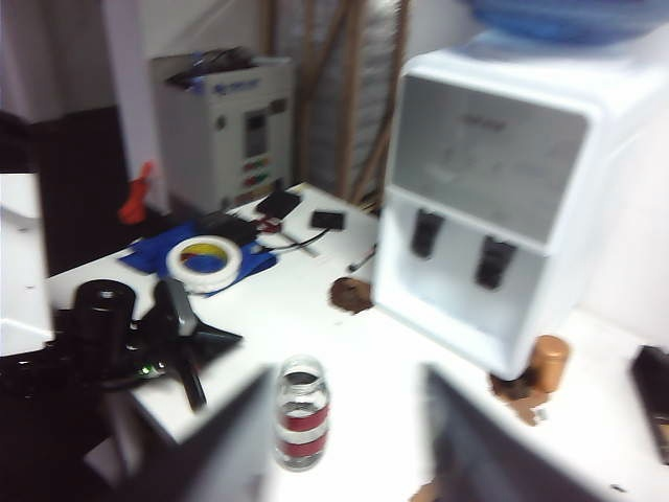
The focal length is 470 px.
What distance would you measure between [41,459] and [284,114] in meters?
1.639

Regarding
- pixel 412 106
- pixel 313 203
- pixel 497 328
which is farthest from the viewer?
pixel 313 203

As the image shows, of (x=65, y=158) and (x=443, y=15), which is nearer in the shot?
(x=443, y=15)

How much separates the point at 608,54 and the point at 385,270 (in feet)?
1.310

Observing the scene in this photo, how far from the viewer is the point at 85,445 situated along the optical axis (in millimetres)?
1360

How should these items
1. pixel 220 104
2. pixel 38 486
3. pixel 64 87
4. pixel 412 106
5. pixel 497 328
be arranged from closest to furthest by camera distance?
pixel 412 106, pixel 497 328, pixel 38 486, pixel 220 104, pixel 64 87

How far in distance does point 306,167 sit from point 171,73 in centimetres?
81.8

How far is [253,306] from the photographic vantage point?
764 millimetres

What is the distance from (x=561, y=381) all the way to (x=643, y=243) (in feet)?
0.800

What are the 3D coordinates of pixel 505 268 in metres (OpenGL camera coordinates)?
(0.206, -0.023, -0.596)

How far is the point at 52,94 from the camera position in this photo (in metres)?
3.511

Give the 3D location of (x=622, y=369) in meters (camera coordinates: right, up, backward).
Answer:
(0.410, -0.174, -0.696)

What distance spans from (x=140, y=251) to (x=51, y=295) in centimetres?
15.3

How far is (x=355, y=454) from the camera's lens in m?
0.554

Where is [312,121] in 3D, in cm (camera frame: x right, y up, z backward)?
(-14.9, 66.8, -247.8)

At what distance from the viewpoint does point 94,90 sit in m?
3.737

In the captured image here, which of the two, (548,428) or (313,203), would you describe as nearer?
(548,428)

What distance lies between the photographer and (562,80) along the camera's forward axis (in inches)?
19.47

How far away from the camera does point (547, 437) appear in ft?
1.937

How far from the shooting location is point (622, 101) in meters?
0.479

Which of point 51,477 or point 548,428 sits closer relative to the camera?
point 548,428

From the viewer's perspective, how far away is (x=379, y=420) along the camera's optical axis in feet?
1.948

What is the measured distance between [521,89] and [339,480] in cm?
46.0
